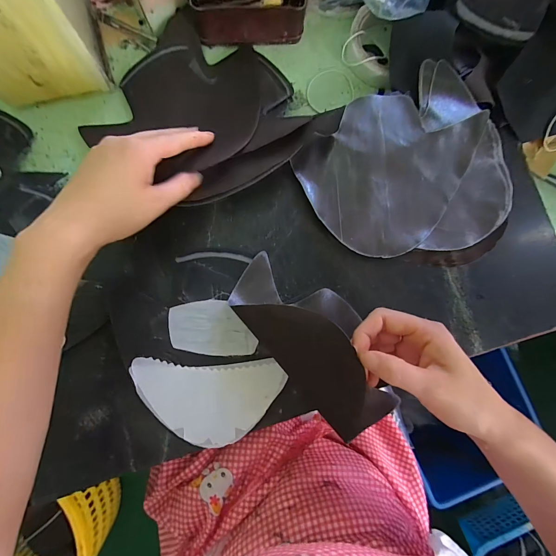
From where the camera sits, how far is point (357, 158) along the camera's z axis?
0.32 m

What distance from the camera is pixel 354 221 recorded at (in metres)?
0.31

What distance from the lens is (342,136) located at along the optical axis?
0.32m

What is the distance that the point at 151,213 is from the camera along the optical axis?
0.25 m

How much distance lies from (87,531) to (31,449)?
83.4 cm

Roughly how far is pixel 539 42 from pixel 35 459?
59.8cm

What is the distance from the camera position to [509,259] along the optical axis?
31.9 cm

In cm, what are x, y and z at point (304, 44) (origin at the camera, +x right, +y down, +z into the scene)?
(3.2, -28.3, 36.8)

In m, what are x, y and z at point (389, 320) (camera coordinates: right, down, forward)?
(0.090, 0.034, 0.246)

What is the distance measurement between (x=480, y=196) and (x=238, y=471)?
15.88 inches

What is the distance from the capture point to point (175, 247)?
310mm

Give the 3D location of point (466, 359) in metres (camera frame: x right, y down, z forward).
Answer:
(0.144, 0.062, 0.232)

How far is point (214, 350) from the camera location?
30.4 centimetres

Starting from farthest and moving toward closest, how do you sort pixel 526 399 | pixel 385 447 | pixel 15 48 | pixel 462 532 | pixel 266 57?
pixel 462 532
pixel 526 399
pixel 385 447
pixel 266 57
pixel 15 48

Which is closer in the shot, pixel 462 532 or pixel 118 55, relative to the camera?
pixel 118 55

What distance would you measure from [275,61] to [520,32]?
0.867ft

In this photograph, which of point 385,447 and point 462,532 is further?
point 462,532

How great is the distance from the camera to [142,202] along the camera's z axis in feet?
0.78

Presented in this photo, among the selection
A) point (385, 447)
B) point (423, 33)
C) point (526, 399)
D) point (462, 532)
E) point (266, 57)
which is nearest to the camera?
point (423, 33)

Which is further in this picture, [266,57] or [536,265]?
[266,57]

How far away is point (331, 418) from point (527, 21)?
1.491ft

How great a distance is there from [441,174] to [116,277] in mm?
349

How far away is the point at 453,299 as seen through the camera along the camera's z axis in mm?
319
